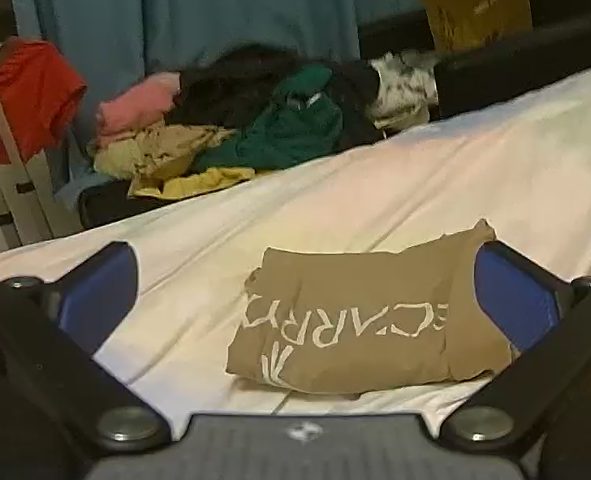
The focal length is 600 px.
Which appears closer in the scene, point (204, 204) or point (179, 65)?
point (204, 204)

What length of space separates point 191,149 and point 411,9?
0.919m

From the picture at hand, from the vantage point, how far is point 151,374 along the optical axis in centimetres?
50.6

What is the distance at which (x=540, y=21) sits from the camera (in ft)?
4.918

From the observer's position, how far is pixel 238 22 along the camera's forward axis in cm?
162.8

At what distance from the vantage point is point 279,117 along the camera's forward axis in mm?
1332

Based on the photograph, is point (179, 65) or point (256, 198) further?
point (179, 65)

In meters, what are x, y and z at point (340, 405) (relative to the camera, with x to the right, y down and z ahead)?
(0.033, 0.126, 0.446)

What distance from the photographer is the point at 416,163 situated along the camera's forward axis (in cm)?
73.6

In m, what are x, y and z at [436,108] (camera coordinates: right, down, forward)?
(0.333, -0.305, 1.377)

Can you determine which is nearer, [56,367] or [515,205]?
[56,367]

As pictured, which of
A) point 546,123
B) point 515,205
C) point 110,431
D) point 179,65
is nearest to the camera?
point 110,431

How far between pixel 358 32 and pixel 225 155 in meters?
0.687

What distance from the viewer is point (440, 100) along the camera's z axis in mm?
1190

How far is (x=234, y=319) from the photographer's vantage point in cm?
56.0

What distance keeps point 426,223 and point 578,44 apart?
84.1 centimetres

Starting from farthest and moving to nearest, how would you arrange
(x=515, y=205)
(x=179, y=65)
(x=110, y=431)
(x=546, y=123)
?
1. (x=179, y=65)
2. (x=546, y=123)
3. (x=515, y=205)
4. (x=110, y=431)

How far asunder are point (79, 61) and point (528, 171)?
128.5 centimetres

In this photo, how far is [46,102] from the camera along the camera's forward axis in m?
1.274

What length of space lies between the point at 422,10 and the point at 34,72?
1.178 metres

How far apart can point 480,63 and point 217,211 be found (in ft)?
2.229

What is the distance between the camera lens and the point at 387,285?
52.2cm

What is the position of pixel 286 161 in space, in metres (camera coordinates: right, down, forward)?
(-0.018, -0.165, 1.263)
